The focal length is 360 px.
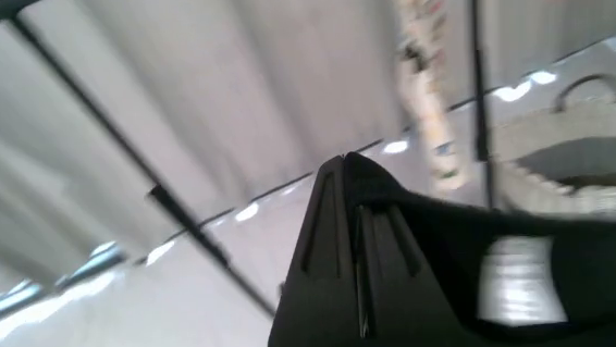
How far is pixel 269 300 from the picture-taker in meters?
1.327

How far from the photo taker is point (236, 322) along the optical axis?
1.307 m

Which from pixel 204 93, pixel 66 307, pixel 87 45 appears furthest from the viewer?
pixel 66 307

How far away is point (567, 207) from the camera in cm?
74.5

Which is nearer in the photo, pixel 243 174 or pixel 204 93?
pixel 204 93

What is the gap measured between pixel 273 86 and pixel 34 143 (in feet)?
2.981

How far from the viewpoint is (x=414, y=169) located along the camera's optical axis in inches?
61.31

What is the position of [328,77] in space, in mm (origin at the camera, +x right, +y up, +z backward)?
(87, 409, -1512)

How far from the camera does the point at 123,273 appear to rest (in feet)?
5.611

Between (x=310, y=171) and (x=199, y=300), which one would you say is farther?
(x=310, y=171)

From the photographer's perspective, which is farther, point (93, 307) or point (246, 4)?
point (93, 307)

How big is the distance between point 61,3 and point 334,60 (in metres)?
0.944

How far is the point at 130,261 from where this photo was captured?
1.718m

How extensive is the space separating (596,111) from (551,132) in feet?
0.357

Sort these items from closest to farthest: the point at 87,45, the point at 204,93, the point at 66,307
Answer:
the point at 87,45, the point at 204,93, the point at 66,307

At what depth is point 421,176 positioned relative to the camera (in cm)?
150.6

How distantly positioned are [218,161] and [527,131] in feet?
3.921

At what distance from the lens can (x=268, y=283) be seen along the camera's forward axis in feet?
4.552

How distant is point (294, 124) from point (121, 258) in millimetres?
1078

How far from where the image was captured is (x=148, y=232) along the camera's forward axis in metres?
1.691

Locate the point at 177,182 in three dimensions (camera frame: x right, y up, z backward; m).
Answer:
(-0.582, -0.040, -1.596)

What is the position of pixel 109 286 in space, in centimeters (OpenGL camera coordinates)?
(-94.4, -54.0, -168.0)

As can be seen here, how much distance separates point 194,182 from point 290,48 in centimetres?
73.2
